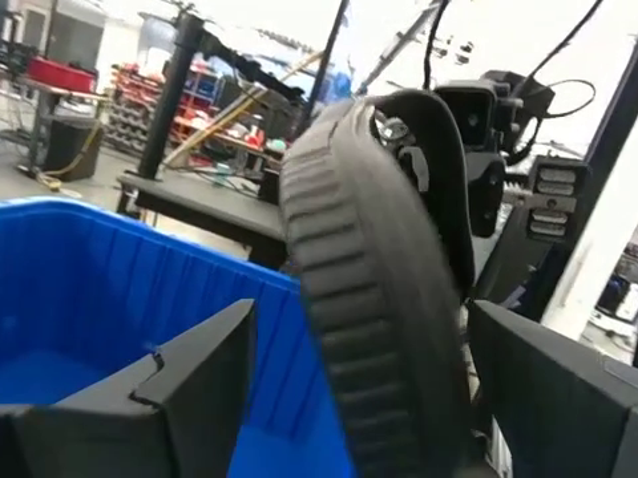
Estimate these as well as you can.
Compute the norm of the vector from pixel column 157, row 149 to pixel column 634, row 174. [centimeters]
357.6
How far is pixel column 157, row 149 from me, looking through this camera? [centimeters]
104.0
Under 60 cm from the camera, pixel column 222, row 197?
No
